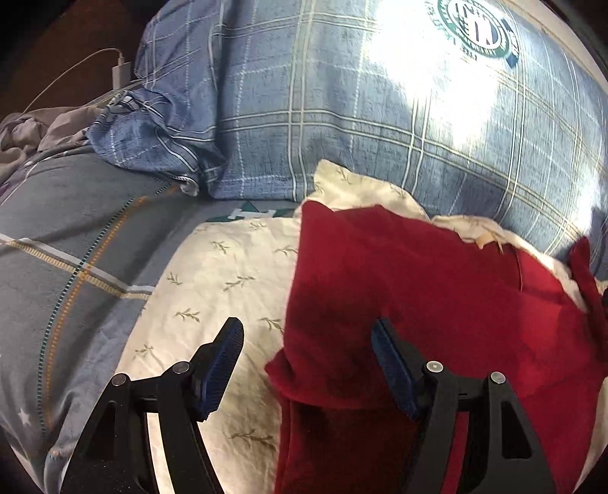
### Is a cream leaf-print cloth visible?
Yes

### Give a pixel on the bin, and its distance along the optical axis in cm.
Can't see any bin

### What's the straight distance from the spot at (490, 315) over to the blue plaid pillow at (342, 114), in cm? Just the number.
24.7

